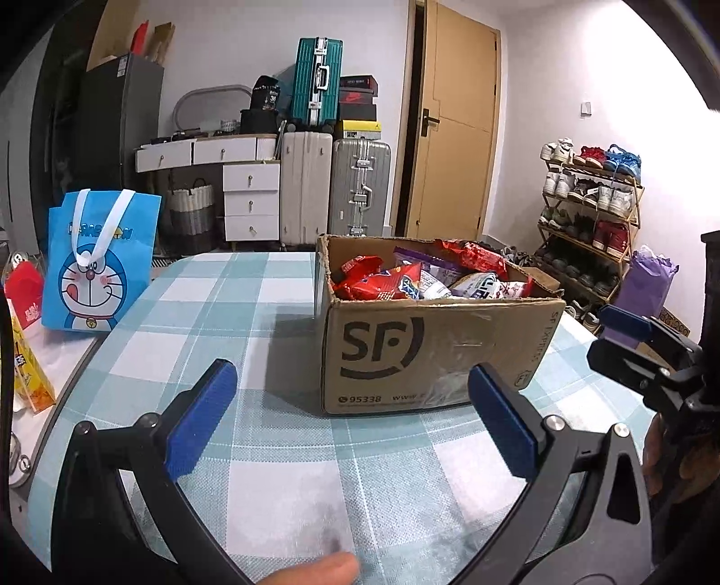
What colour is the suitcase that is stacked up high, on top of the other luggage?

Teal green

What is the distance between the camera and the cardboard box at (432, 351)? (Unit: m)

around 0.22 meters

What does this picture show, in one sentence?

It shows a gripper in front of an open box of packets on a cloth-covered table in a room with luggage and a shoe rack.

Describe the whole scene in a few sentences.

An open cardboard box filled with shiny packets sits on a table covered with a checked cloth, with dark gripper jaws in the foreground. Behind it are a white dressing table with drawers, several suitcases and a wooden door. A rack full of shoes stands on the right, and a cartoon-printed bag is on the left.

